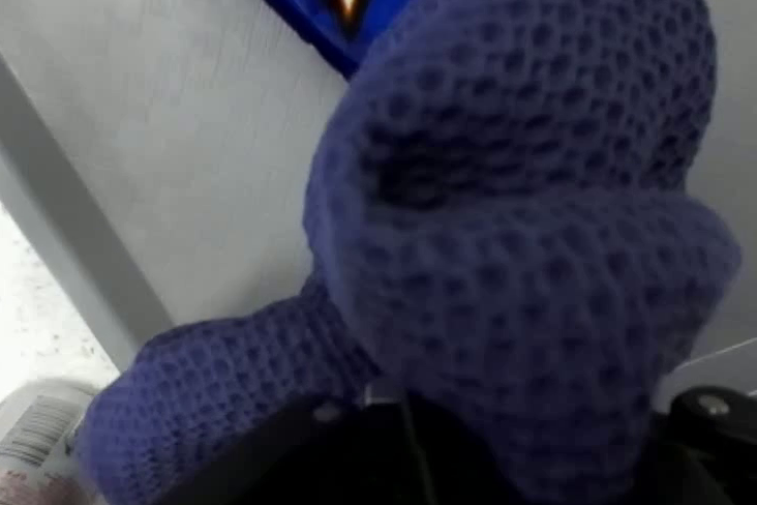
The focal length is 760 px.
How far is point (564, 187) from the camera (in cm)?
11.2
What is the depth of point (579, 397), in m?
0.097
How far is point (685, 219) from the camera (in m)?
0.104
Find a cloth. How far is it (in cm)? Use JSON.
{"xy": [522, 215], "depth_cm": 10.3}
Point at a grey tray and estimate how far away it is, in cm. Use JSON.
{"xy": [161, 131], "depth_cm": 23.8}
